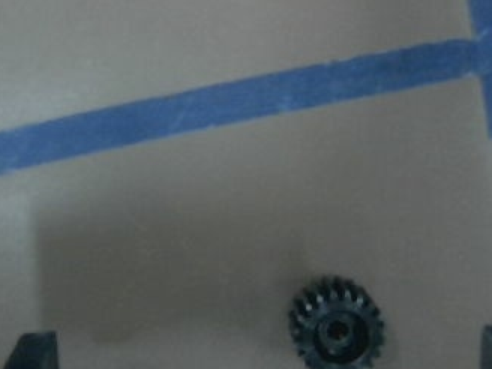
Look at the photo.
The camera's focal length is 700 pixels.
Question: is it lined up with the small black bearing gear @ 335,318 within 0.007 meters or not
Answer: no

